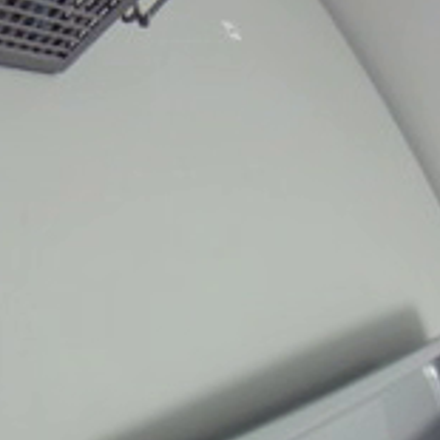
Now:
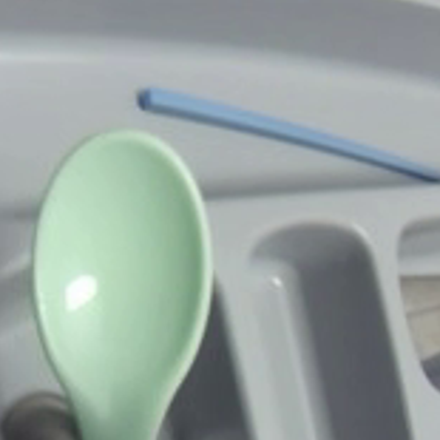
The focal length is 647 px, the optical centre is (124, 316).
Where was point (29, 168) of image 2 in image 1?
out of view
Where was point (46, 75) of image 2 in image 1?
out of view
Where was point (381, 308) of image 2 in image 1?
out of view
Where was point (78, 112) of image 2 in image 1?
out of view
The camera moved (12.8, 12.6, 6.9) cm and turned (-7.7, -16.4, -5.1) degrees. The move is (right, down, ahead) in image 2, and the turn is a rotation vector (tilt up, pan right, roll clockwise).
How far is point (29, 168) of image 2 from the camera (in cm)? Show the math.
Same point in image 1: out of view, so can't triangulate
Depth by eye ~ 18.1 cm
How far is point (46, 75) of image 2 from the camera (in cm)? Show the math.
Same point in image 1: out of view, so can't triangulate
Depth by eye ~ 18.9 cm
